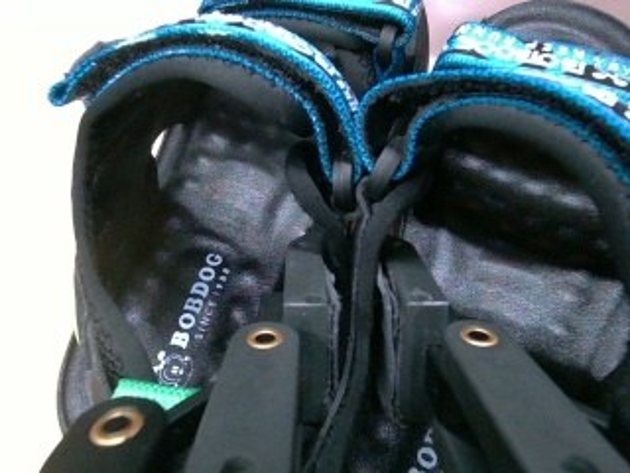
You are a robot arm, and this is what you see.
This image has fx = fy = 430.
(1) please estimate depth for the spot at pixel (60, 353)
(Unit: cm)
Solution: It's 18.8 cm away.
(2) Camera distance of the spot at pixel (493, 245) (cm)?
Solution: It's 13.9 cm away.
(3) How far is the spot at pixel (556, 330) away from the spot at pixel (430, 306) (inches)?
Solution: roughly 2.5 in
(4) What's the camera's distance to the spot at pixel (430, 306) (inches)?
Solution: Close to 2.9 in.
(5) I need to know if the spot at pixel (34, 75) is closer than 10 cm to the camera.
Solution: no
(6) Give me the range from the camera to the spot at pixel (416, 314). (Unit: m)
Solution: The spot at pixel (416, 314) sits about 0.075 m away.
